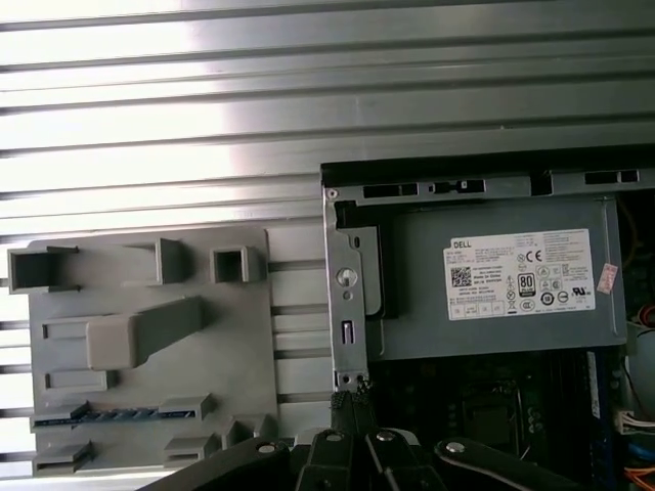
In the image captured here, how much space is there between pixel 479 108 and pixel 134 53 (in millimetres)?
325

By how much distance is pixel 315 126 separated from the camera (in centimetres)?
37.2

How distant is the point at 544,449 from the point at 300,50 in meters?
0.42

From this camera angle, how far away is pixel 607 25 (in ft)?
1.22

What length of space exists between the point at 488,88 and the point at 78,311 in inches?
16.76

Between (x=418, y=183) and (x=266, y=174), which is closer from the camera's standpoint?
(x=418, y=183)

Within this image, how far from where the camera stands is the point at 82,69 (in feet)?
1.23

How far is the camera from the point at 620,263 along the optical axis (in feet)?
0.69

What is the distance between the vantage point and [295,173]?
14.58 inches

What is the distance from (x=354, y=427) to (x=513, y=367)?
0.883 ft

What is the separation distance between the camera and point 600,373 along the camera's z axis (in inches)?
12.65

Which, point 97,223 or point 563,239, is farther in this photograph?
point 97,223

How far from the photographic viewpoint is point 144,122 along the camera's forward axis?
14.71 inches

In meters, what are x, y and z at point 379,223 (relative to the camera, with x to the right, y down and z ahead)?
(0.026, -0.014, 0.201)

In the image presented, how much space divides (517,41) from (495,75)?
38 mm

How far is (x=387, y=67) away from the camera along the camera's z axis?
0.37 metres

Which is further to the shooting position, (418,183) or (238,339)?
(238,339)

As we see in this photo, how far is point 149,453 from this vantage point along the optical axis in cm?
35.8

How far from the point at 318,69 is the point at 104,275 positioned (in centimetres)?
27.1

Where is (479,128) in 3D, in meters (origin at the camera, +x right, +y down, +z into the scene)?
(0.141, -0.113, 0.371)

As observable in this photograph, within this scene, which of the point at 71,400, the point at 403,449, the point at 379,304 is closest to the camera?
the point at 403,449

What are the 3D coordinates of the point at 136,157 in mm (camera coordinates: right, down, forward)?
(-175, -87, 373)

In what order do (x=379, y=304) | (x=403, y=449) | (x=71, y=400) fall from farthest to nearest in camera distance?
(x=71, y=400)
(x=379, y=304)
(x=403, y=449)
